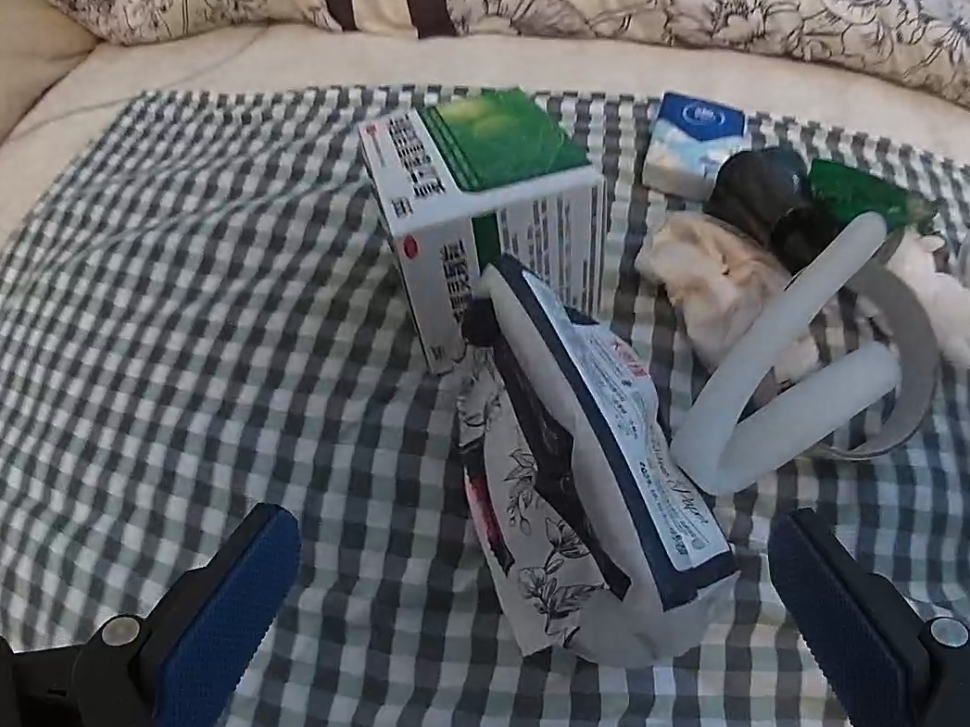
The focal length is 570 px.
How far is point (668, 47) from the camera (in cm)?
41.0
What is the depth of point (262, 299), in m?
0.264
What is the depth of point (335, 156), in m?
0.324
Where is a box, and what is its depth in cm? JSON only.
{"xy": [474, 180], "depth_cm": 19.3}
